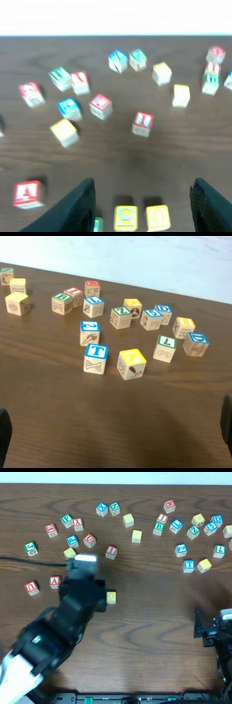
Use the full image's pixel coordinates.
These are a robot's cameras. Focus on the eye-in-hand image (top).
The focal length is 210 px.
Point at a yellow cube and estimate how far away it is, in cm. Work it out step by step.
Location: (125, 218)
Opposite edges: (113, 218), (137, 218)
Size in the image = 137 - 113 = 24 px
Actual size ~ 3.2 cm
Distance from the camera = focal length * actual size / size in the image = 210 * 3.2 / 24 = 28.0 cm
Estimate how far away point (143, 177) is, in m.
0.348
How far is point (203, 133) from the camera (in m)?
0.406
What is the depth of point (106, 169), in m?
0.349
